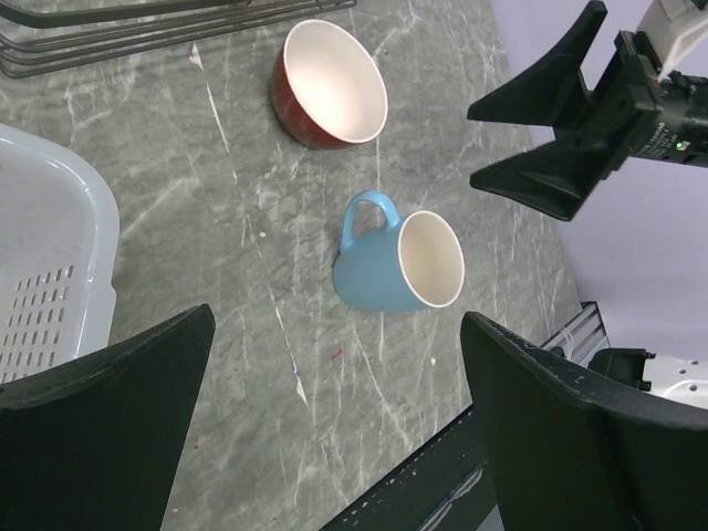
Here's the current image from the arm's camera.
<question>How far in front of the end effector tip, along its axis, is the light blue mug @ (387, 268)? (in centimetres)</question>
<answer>14.0 cm from the fingertips.</answer>
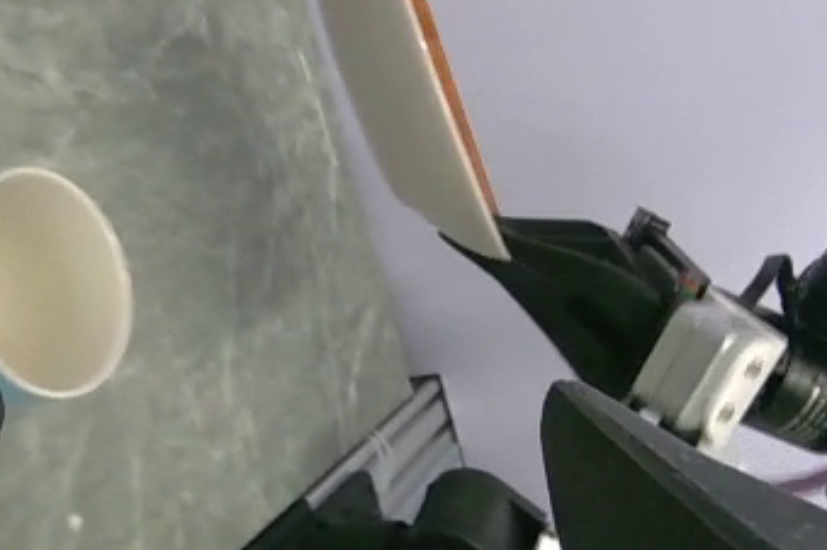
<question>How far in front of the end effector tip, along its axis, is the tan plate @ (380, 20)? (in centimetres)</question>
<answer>24.3 cm from the fingertips.</answer>
